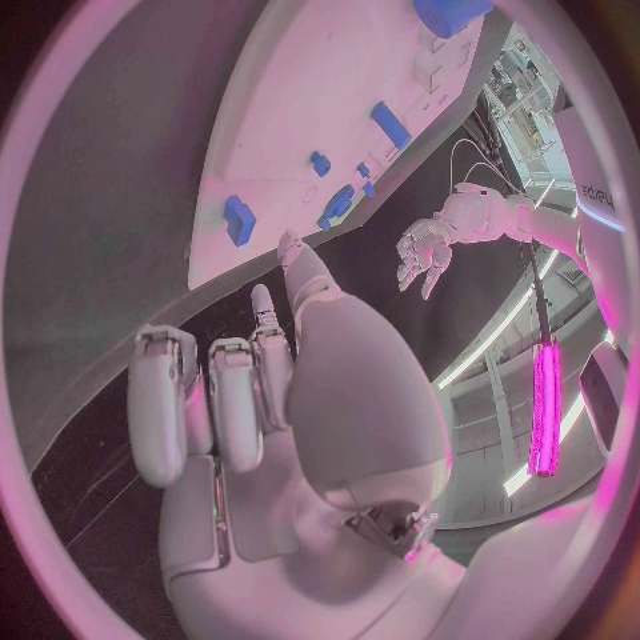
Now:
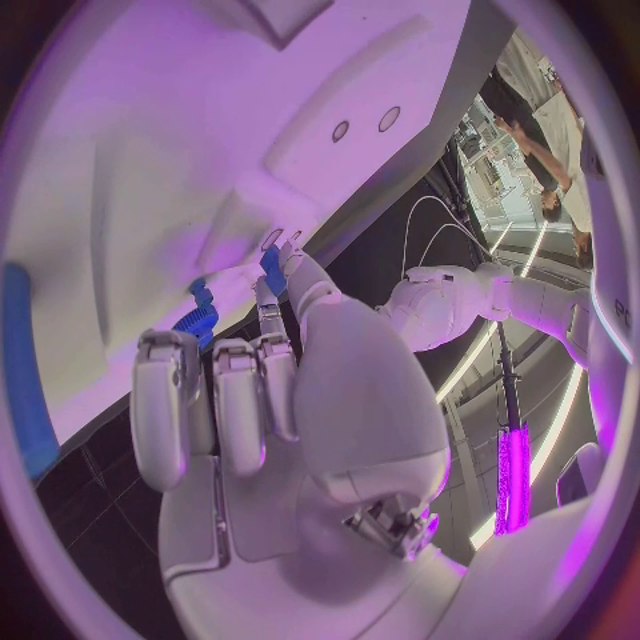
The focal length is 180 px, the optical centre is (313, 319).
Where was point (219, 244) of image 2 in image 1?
[379, 142]
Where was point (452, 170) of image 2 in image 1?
[484, 117]
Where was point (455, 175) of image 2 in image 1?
[486, 121]
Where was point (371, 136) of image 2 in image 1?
[433, 104]
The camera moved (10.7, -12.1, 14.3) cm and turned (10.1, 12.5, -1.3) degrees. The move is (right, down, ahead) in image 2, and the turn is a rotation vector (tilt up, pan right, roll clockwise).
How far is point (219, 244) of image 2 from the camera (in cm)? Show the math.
Match in image 1: (379, 142)
Lens distortion: too large to triangulate
Depth by eye ~ 9.9 cm
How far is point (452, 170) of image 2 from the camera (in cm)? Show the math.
Match in image 1: (484, 117)
Lens distortion: too large to triangulate
Depth by eye ~ 45.9 cm
